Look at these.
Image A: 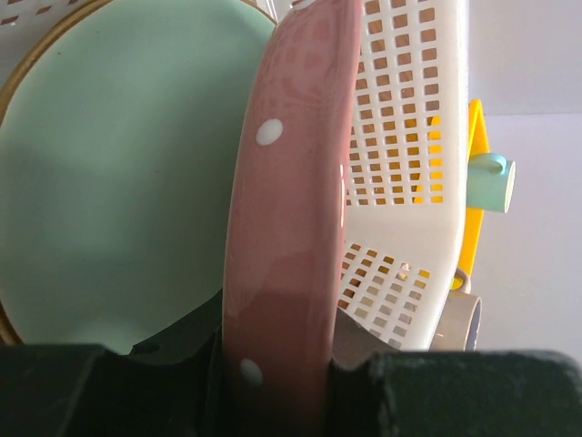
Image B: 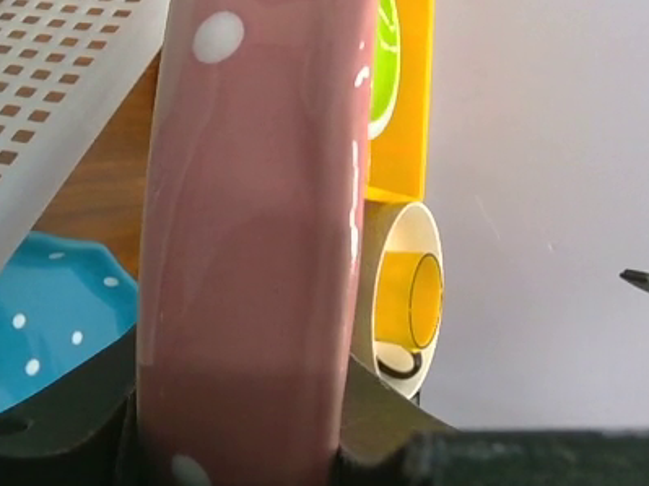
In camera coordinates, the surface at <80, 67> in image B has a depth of 0.236 meters.
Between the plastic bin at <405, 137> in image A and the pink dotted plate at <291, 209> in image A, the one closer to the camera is the pink dotted plate.
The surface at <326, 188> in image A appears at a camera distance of 0.069 meters.
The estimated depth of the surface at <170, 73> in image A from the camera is 0.140 meters.
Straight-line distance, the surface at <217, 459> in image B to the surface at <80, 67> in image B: 0.207 meters.
